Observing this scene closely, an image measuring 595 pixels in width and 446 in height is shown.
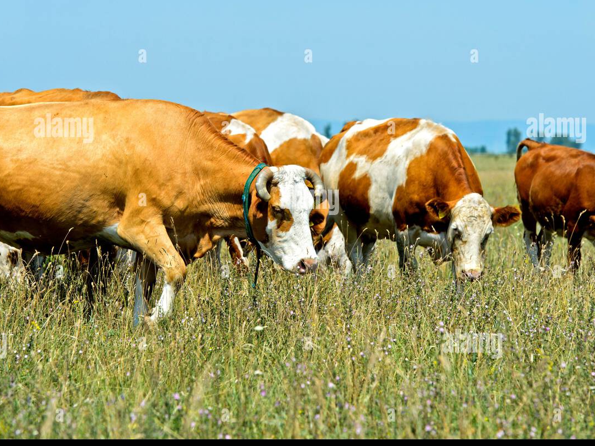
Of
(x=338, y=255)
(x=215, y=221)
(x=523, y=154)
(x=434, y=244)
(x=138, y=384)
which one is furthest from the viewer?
(x=523, y=154)

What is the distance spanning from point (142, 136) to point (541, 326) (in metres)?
3.80

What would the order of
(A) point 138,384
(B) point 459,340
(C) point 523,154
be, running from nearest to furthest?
1. (A) point 138,384
2. (B) point 459,340
3. (C) point 523,154

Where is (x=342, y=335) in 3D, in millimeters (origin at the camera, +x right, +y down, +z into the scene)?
(352, 876, 6015)

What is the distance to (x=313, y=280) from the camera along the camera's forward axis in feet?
26.7

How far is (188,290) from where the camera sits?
768 centimetres

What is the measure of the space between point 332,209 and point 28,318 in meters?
5.54

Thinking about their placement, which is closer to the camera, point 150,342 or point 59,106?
point 150,342

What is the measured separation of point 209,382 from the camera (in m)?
5.02

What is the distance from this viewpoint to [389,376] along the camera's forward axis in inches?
205

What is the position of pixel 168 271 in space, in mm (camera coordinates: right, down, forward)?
(-1115, 422, 6715)

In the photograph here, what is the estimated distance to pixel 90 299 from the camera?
8.34m

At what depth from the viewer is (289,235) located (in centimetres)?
687

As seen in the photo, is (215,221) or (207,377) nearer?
(207,377)

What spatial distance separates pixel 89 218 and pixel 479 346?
3592 mm

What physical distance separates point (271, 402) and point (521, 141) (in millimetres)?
10491

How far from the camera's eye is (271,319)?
6.68 meters

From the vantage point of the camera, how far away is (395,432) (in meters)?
4.46

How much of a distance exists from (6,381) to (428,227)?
5503 mm

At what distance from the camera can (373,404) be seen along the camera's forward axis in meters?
4.86

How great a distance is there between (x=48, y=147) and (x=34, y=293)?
4.93ft

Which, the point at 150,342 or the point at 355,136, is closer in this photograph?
the point at 150,342

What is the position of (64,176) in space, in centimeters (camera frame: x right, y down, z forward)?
(-207, -41, 690)
